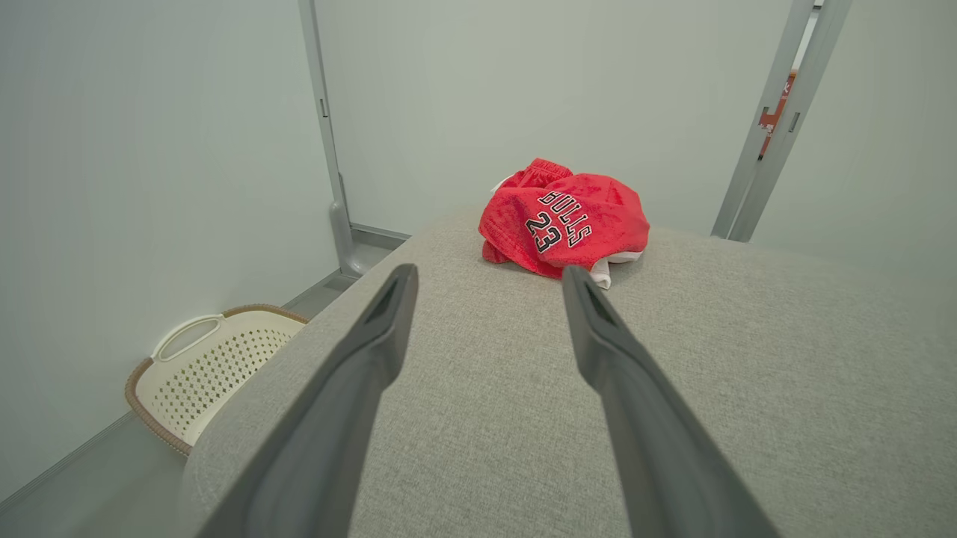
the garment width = 17cm
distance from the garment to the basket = 67cm
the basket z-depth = 63cm
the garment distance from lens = 37cm
